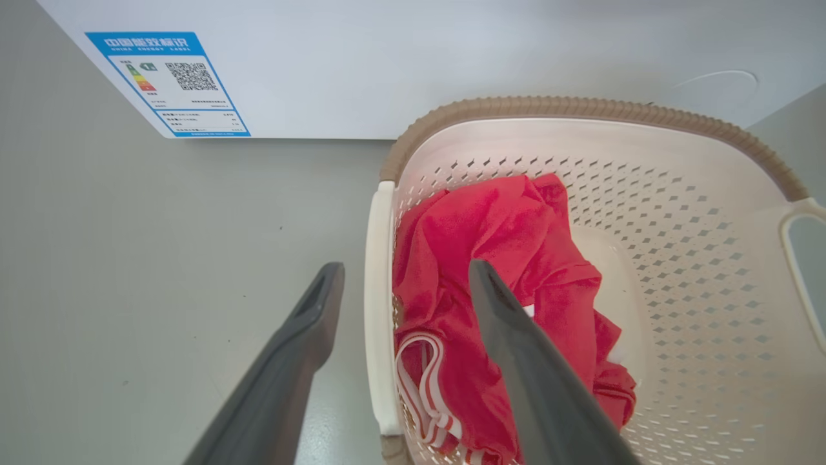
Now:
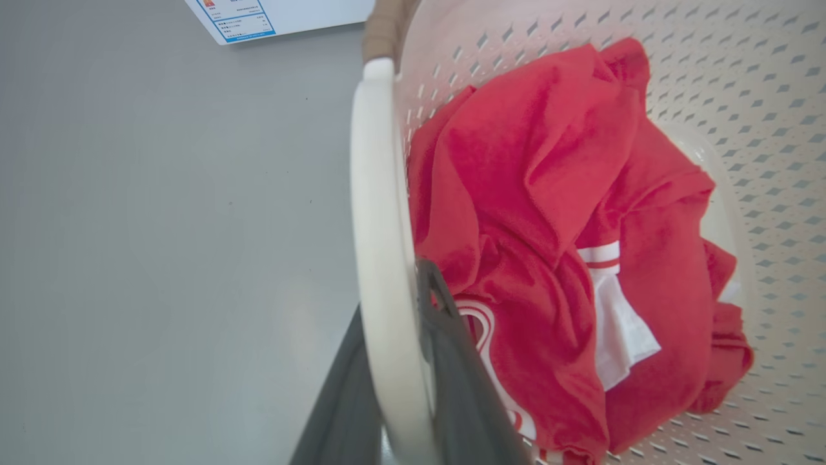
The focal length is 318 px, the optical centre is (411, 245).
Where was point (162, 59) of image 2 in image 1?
[145, 164]
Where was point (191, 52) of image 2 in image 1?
[185, 160]
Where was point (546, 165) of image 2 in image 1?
moved
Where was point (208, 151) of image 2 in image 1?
[180, 303]
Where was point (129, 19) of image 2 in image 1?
[114, 102]
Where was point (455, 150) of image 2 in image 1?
moved
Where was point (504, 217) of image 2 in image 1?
moved
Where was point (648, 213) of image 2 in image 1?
moved
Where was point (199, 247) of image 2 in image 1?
[144, 445]
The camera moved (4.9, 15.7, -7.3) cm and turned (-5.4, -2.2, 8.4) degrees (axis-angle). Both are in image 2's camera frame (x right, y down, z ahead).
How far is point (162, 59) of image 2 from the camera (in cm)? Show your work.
Match in image 1: (145, 164)
Lens distortion: too large to triangulate
Estimated depth: about 36.9 cm
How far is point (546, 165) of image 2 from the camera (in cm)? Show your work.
Match in image 1: it moved, so can't triangulate
Estimated depth: about 15.8 cm
